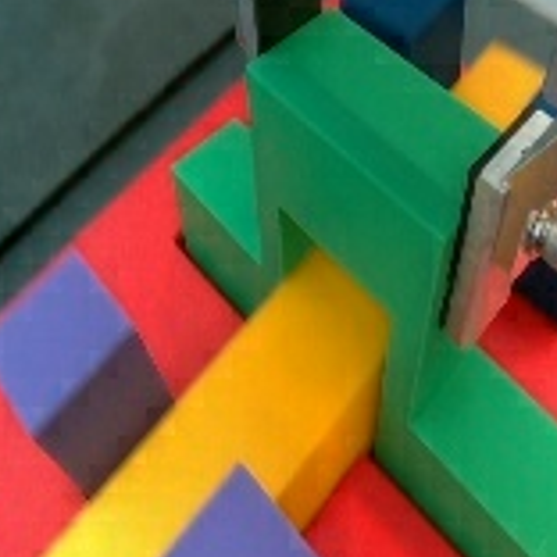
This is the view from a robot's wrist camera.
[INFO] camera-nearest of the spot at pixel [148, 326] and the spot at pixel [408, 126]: The spot at pixel [408, 126].
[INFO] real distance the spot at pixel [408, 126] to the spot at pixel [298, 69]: 30 mm.
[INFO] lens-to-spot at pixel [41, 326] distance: 145 mm.
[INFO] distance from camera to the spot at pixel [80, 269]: 151 mm.
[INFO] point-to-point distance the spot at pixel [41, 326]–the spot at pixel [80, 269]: 15 mm.
